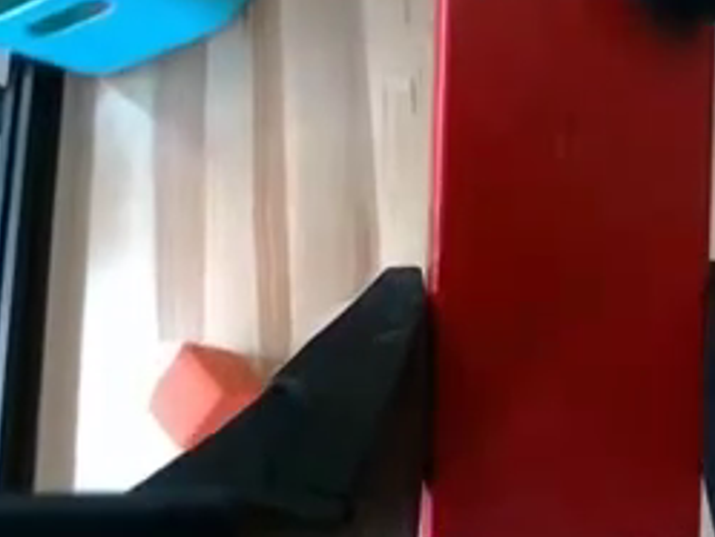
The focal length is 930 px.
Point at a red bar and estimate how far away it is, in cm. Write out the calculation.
Location: (567, 254)
Edges: (428, 262), (706, 270)
Apparent size = sqrt((706 - 428)^2 + (270 - 262)^2) = 278 px
Real size ≈ 2.9 cm
Distance from the camera = focal length * real size / apparent size = 930 * 2.9 / 278 = 9.7 cm
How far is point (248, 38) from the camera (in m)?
0.437
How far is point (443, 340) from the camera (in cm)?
9.5
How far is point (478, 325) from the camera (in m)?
0.095
